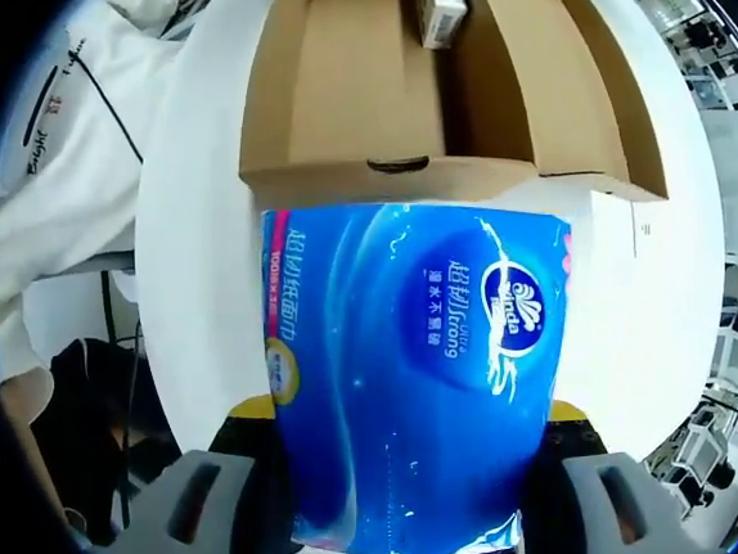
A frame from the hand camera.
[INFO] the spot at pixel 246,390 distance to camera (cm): 21.6
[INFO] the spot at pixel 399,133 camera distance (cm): 20.0
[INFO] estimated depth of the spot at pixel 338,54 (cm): 19.2
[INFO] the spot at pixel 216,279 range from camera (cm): 20.9
